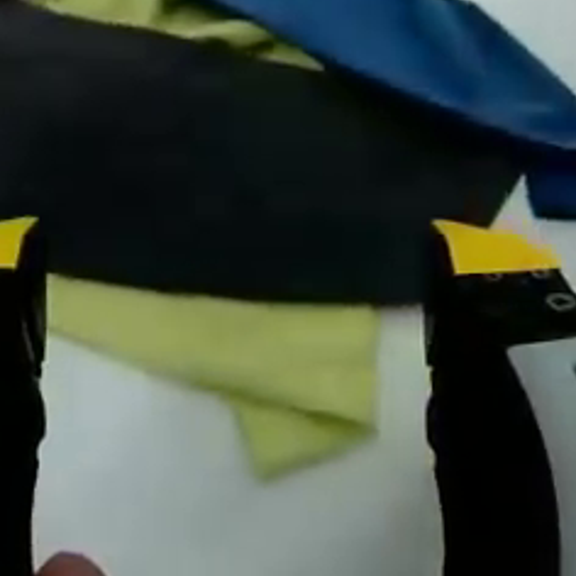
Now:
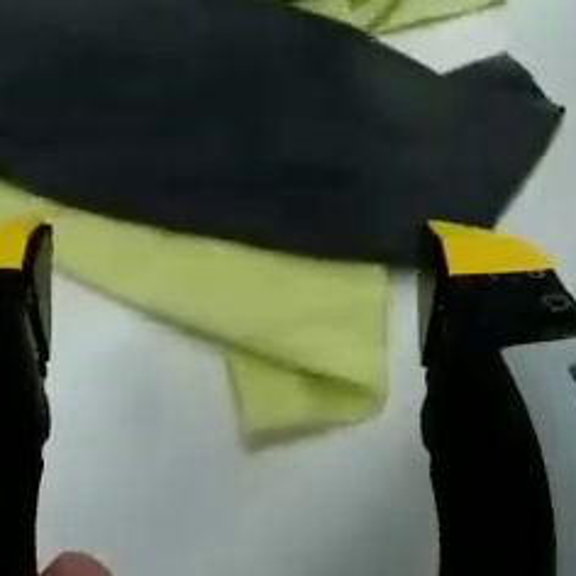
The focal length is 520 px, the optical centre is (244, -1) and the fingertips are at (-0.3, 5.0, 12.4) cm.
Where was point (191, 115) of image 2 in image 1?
[175, 178]
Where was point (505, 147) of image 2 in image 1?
[485, 171]
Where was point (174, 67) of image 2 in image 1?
[154, 131]
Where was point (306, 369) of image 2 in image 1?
[302, 409]
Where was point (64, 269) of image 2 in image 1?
[70, 335]
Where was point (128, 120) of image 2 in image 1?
[115, 189]
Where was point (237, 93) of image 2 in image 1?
[218, 152]
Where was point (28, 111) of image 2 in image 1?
[21, 186]
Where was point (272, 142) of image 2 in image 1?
[257, 194]
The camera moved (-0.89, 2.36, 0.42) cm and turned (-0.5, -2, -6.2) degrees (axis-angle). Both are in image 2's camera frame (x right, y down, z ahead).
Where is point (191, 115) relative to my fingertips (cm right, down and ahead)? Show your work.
In image 1: (175, 178)
Lens distortion: too large to triangulate
Depth ≈ 21.2 cm
Right of the camera = (x - centre x) × depth / focal length = (191 - 244) × 21.2 / 520 = -2.2 cm
Down from the camera = (y - centre y) × depth / focal length = (115 - (-1)) × 21.2 / 520 = 4.7 cm
From the fingertips = (right, down, depth) - fingertips = (-2.2, 4.7, 21.2) - (-0.3, 5.0, 12.4) = (-1.9, -0.3, 8.8) cm
Between the fingers? no
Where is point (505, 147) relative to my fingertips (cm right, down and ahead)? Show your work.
In image 1: (485, 171)
Lens distortion: too large to triangulate
Depth ≈ 20.4 cm
Right of the camera ≈ 11.6 cm
Down from the camera ≈ 6.6 cm
From the fingertips = (right, down, depth) - fingertips = (11.6, 6.6, 20.4) - (-0.3, 5.0, 12.4) = (11.9, 1.6, 8.0) cm
Between the fingers? no
